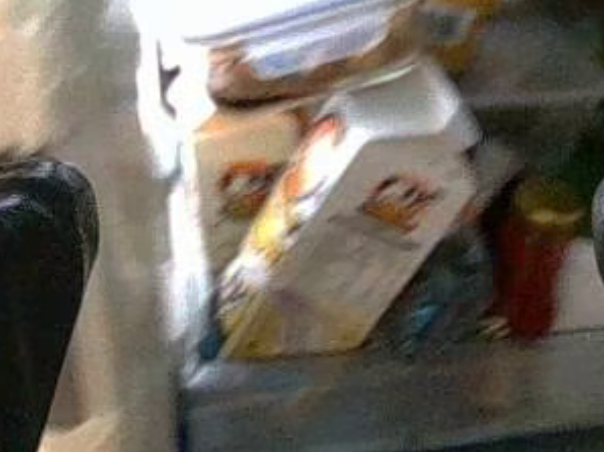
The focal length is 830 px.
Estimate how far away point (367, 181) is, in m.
0.41
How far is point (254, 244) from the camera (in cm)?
46.9
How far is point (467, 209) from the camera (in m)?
0.47
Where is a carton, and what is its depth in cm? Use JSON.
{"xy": [375, 183], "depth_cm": 41.3}
